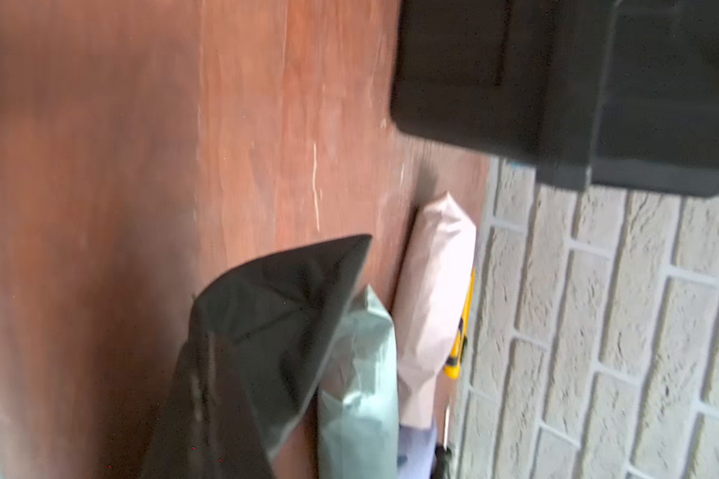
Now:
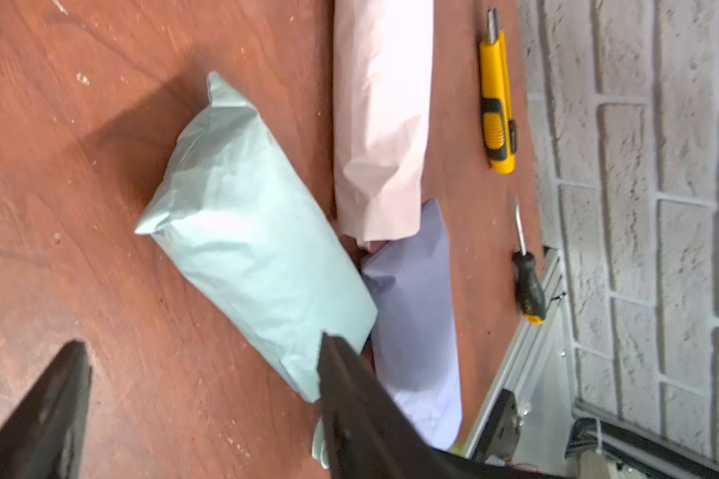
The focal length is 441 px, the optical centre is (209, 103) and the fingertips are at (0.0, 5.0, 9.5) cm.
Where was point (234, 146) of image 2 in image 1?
[383, 348]
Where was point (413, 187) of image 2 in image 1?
[431, 391]
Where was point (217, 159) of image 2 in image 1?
[377, 356]
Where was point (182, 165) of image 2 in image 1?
[356, 354]
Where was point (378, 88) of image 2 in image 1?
[432, 313]
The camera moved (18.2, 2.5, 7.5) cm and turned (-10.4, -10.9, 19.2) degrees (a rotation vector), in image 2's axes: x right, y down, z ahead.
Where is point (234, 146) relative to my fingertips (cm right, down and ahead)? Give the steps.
Same point in image 1: (383, 348)
Lens distortion: small
Corrected for the turn = (383, 348) rotated by (10.4, 10.9, -19.2) degrees = (535, 189)
Disparity in x = 535 - 234 = 301 px
Pixels from centre = 535 - 209 = 326 px
Depth = (focal length * move right - pixels from centre * move ahead) / disparity = (441 * 18.2 - 326 * 7.5) / 301 = (8026.2 - 2445) / 301 = 5581.2 / 301 = 18.5 cm
Right of the camera = (x - centre x) * depth / focal length = (234 - 209) * 18.5 / 441 = 1.0 cm
Down from the camera = (y - centre y) * depth / focal length = (146 - 103) * 18.5 / 441 = 1.8 cm
Offset = (right, down, depth) - fingertips = (1.0, 1.8, 18.5) - (0.0, 5.0, 9.5) = (1.0, -3.2, 9.0) cm
Between the fingers? no
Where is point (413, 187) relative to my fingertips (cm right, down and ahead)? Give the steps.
Same point in image 1: (431, 391)
Lens distortion: small
Corrected for the turn = (431, 391) rotated by (10.4, 10.9, -19.2) degrees = (600, 216)
Disparity in x = 600 - 413 = 187 px
Pixels from centre = 600 - 209 = 391 px
Depth = (focal length * move right - pixels from centre * move ahead) / disparity = (441 * 18.2 - 391 * 7.5) / 187 = (8026.2 - 2932.5) / 187 = 5093.7 / 187 = 27.2 cm
Right of the camera: about 12.7 cm
Down from the camera: about 4.9 cm
Offset = (right, down, depth) - fingertips = (12.7, 4.9, 27.2) - (0.0, 5.0, 9.5) = (12.7, -0.1, 17.7) cm
Between the fingers? no
